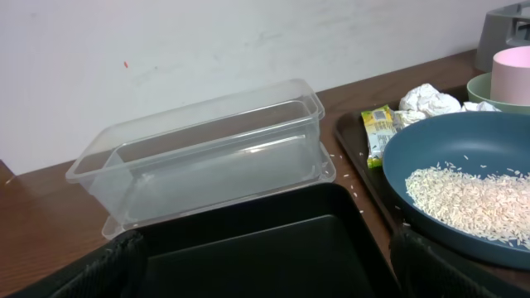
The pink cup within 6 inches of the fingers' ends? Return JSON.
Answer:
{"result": false}
